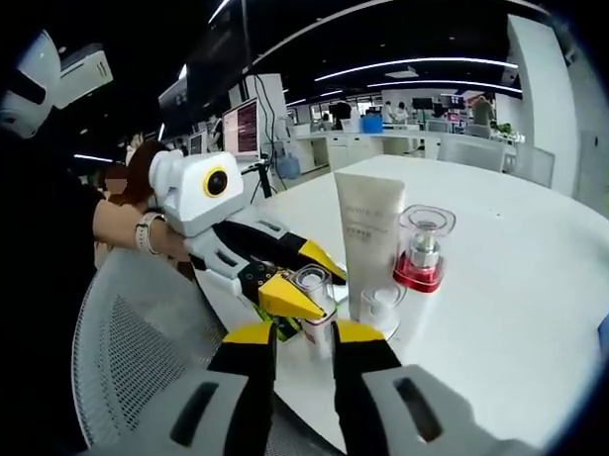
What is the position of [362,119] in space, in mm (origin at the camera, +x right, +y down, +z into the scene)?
(840, -1568, 2631)

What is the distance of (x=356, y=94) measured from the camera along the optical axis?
16.320 feet

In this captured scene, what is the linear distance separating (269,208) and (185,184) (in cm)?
50.4

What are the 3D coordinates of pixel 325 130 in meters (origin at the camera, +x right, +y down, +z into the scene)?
(0.432, -2.036, 3.986)

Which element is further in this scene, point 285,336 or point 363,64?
point 363,64

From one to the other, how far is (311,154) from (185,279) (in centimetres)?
388.0

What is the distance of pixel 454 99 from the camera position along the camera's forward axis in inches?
119.18

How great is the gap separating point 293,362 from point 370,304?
0.447 ft

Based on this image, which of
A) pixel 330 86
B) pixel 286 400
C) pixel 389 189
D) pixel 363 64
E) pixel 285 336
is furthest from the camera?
pixel 330 86

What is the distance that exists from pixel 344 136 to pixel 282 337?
116.73 inches

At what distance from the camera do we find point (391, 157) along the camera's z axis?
1.047 m

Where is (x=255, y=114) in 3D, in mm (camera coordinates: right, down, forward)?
(-169, -399, 640)

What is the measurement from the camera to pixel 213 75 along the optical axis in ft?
1.850

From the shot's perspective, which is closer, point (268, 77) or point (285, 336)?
point (285, 336)

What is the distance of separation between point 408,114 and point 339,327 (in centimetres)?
583.4

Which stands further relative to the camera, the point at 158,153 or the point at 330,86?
the point at 330,86

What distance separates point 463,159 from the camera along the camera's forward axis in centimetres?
87.5

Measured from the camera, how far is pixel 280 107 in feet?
13.781

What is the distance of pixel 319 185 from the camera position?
77.0 cm

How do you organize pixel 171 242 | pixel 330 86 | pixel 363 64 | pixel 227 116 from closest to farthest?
pixel 171 242 < pixel 227 116 < pixel 363 64 < pixel 330 86

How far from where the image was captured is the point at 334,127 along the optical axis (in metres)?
3.977

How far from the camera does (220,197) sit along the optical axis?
17.6 centimetres

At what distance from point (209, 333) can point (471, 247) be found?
18.77 inches
